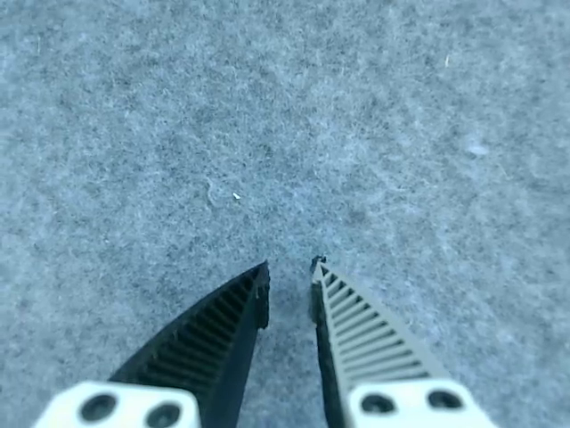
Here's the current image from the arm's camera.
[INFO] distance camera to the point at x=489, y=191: 5.1 inches
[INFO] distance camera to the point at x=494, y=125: 5.2 inches
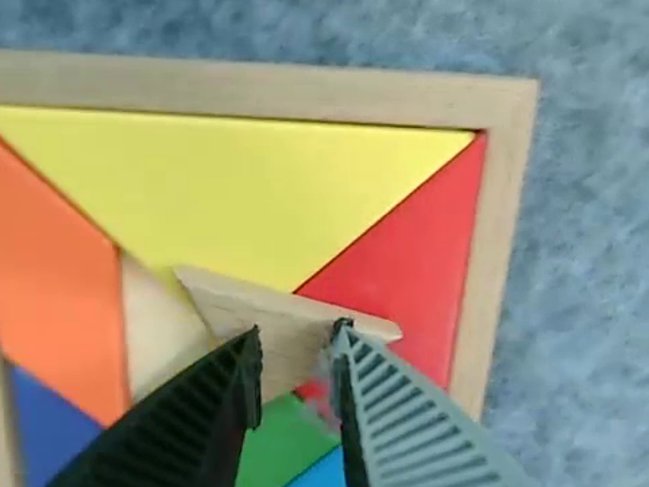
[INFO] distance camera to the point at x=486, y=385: 5.8 inches
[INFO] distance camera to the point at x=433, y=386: 4.1 inches
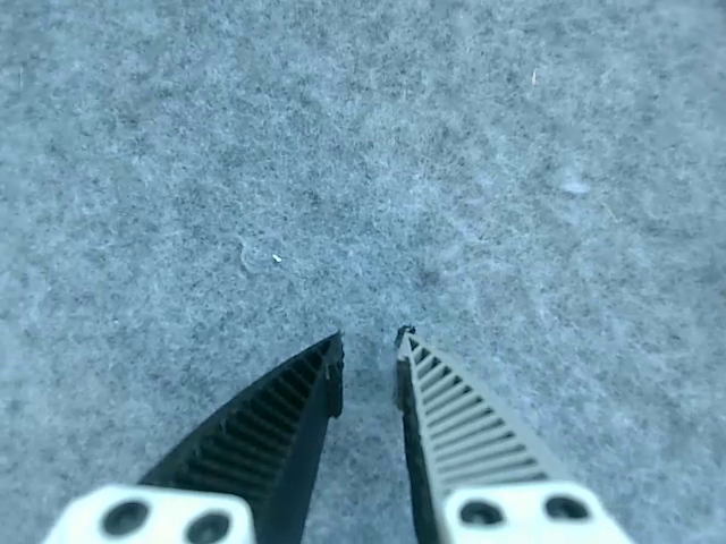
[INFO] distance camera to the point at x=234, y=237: 5.7 inches
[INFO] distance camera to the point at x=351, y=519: 5.1 inches
